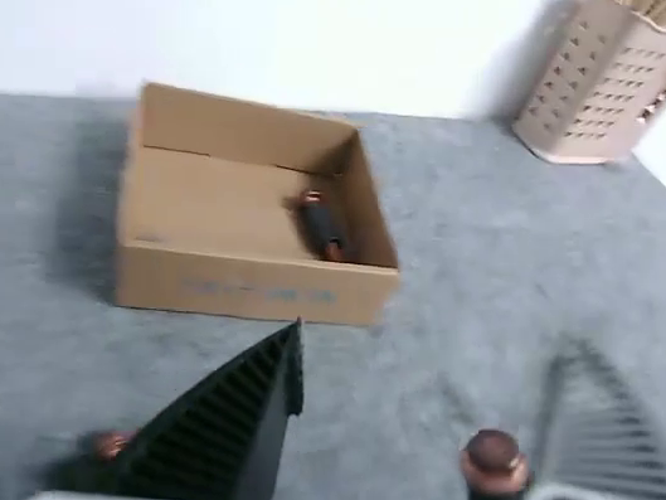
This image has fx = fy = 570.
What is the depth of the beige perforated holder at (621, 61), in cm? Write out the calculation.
Real size ~ 15.2 cm
Edges: (571, 162), (650, 22)
Size in the image = sqrt((650 - 571)**2 + (162 - 22)**2) = 161 px
Distance = focal length * real size / size in the image = 570 * 15.2 / 161 = 53.8 cm
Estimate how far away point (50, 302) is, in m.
0.30
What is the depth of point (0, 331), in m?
0.28
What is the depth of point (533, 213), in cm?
51.0
